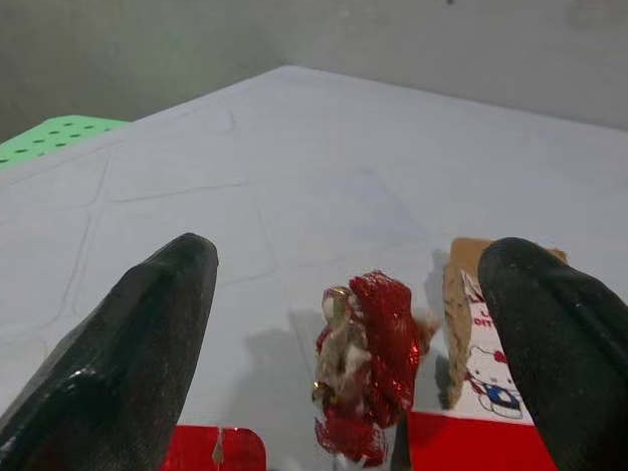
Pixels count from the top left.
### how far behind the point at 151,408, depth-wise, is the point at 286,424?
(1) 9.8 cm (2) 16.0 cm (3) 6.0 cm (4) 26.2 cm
1

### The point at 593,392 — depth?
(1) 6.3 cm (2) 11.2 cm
1

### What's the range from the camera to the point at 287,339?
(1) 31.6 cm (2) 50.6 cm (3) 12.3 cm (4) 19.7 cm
4

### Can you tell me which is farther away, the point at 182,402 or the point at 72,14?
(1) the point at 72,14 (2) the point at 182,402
1

